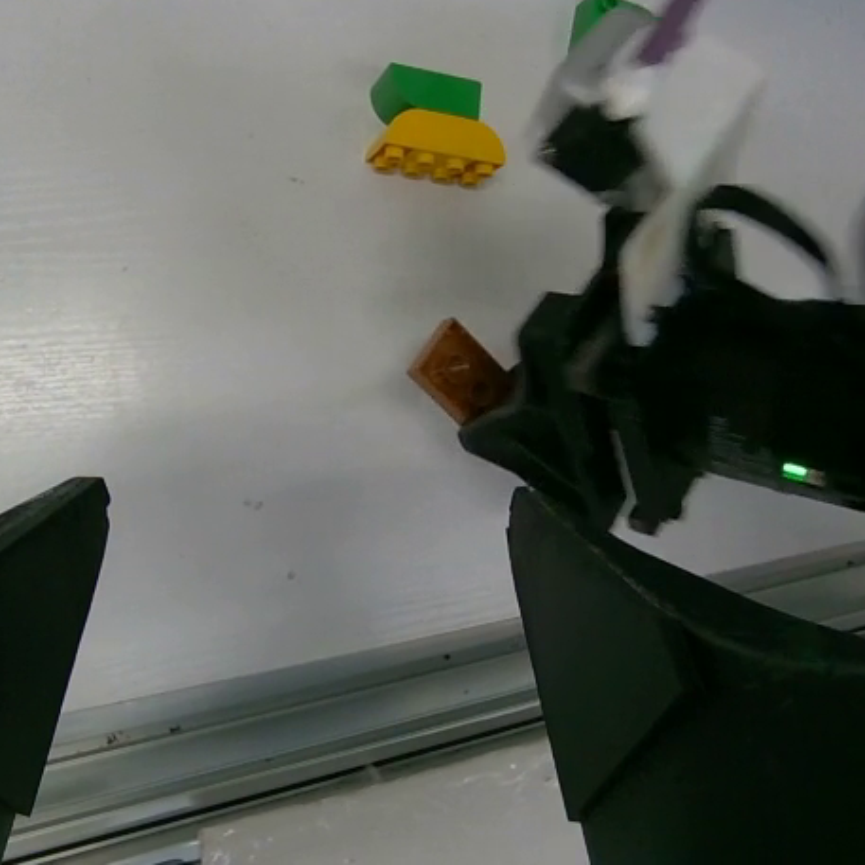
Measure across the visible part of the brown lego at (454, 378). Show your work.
Real span ~ 3.0 cm
Edges: (435, 398), (483, 350)
Apparent span = sqrt((483 - 435)**2 + (398 - 350)**2) = 68 px
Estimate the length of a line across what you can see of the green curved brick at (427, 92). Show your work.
Real span ~ 5.2 cm
Edges: (371, 92), (479, 92)
Apparent span = 479 - 371 = 108 px
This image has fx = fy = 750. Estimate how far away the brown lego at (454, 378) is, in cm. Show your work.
Depth = focal length * real span / apparent span = 750 * 3.0 / 68 = 33.1 cm
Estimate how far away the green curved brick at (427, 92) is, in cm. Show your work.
Depth = focal length * real span / apparent span = 750 * 5.2 / 108 = 36.1 cm
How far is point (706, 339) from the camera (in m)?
0.22
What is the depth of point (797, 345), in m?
0.20
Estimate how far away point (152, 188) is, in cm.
34.8
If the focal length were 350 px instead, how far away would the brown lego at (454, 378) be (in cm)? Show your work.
Depth = focal length * real span / apparent span = 350 * 3.0 / 68 = 15.4 cm
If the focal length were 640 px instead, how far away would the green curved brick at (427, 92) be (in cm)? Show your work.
Depth = focal length * real span / apparent span = 640 * 5.2 / 108 = 30.8 cm
